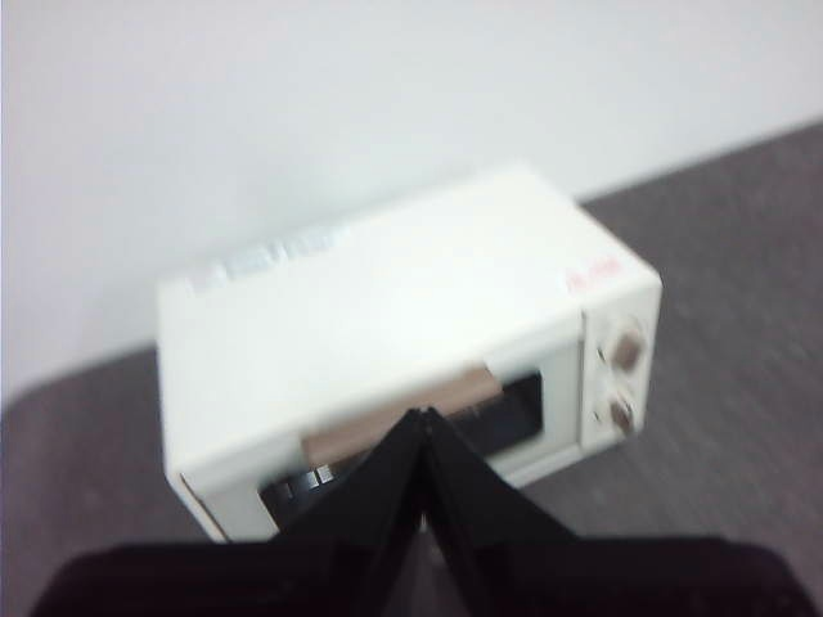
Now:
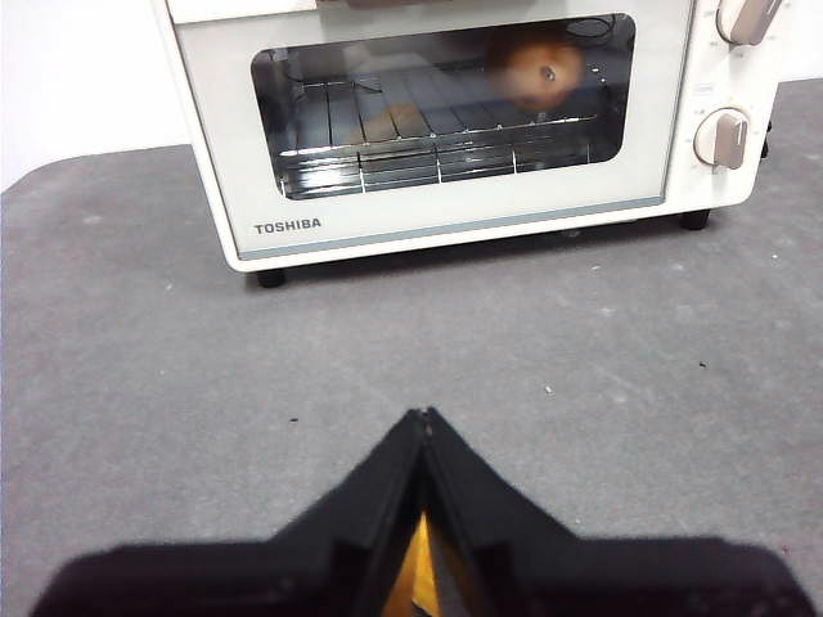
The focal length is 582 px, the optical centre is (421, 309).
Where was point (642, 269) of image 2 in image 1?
[572, 498]
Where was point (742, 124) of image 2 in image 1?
[628, 405]
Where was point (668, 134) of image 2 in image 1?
[576, 412]
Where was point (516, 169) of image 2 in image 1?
hidden
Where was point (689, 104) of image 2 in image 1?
[588, 398]
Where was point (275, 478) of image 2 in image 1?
out of view
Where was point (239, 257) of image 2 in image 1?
hidden
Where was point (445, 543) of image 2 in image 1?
on the gripper
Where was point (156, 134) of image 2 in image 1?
[112, 342]
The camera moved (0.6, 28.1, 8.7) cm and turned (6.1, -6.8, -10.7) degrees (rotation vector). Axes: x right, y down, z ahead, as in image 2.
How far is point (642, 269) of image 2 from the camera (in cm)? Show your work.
In image 1: (572, 498)
Lens distortion: small
Without the rotation = (572, 498) rotated by (-6.1, 6.8, 10.7) degrees = (609, 611)
Disparity in y = 611 - 269 = 342 px
Pixels from centre = 611 - 309 = 302 px
Depth = (focal length × move down - pixels from centre × move ahead) / disparity = (582 × 28.1 - 302 × 8.7) / 342 = (16354.2 - 2627.4) / 342 = 13726.8 / 342 = 40.1 cm
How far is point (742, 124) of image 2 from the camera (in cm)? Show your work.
In image 1: (628, 405)
Lens distortion: small
Without the rotation = (628, 405) rotated by (-6.1, 6.8, 10.7) degrees = (687, 523)
Disparity in y = 523 - 124 = 399 px
Pixels from centre = 523 - 309 = 214 px
Depth = (focal length × move down - pixels from centre × move ahead) / disparity = (582 × 28.1 - 214 × 8.7) / 399 = (16354.2 - 1861.8) / 399 = 14492.4 / 399 = 36.3 cm
